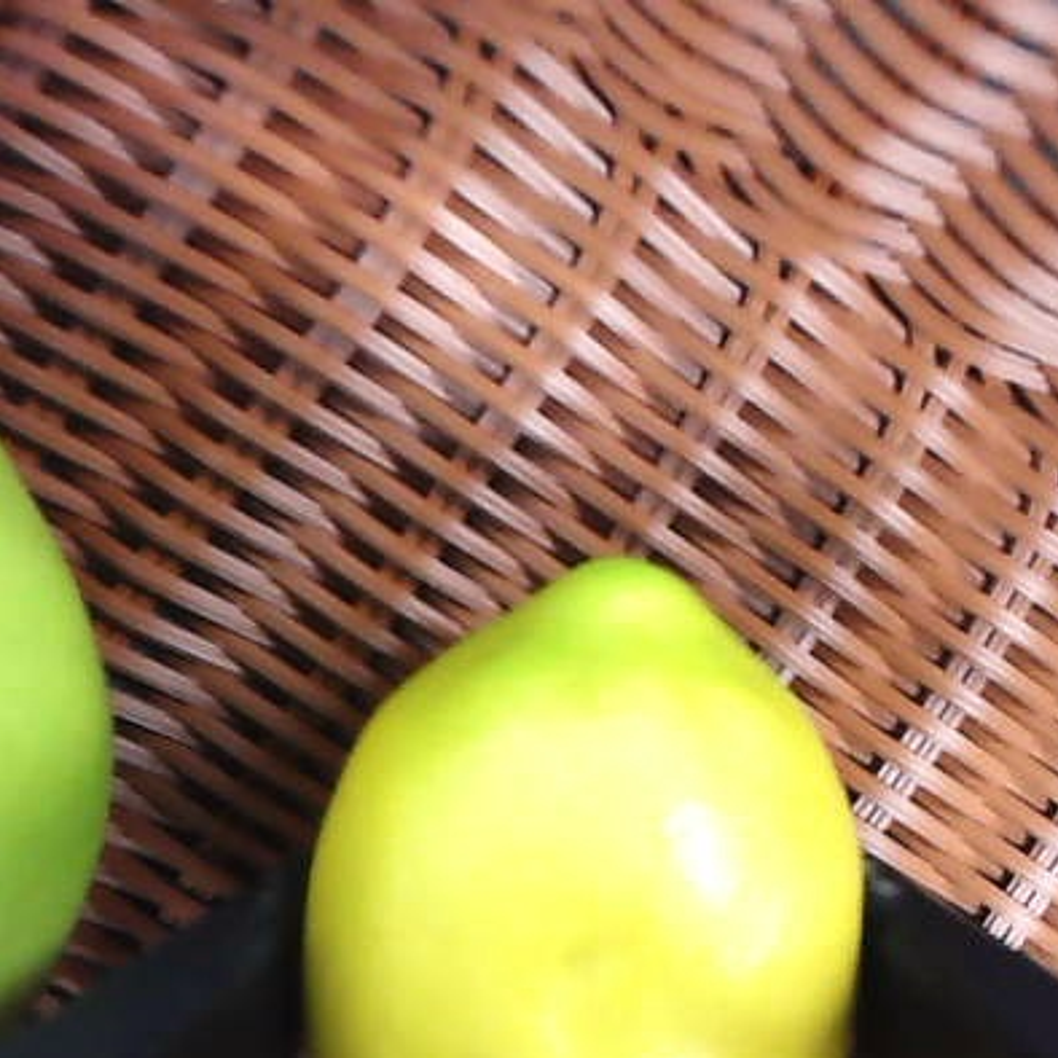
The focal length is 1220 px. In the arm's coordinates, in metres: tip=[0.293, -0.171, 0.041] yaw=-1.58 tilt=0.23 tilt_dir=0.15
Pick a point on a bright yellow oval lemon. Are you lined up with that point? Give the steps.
Bright yellow oval lemon: at (581, 930)
Spot straight below the gripper: (575, 892)
Offset right in the image ≈ 0.002 m
Offset up in the image ≈ 0.007 m (measured in the arm's xy plane; from this camera angle, the point appears below the landing spot)
Image right, in the arm's axes = (cos(yaw), sin(yaw)) = (cos(-1.58), sin(-1.58)) = (-0.009, -1.000)
Image up, in the arm's axes = (-sin(yaw), cos(yaw)) = (1.000, -0.009)
Move = offset right · image right + offset up · image up = 0.002 · (-0.009, -1.000) + 0.007 · (1.000, -0.009) = (0.007, -0.002) m
Goal = tip + move = (0.293, -0.171) + (0.007, -0.002) = (0.300, -0.173) m
Length of the move = √(0.007² + (-0.002)²) = 0.007 m
Lined up (within 0.02 m)? 0.007 < 0.02, so yes
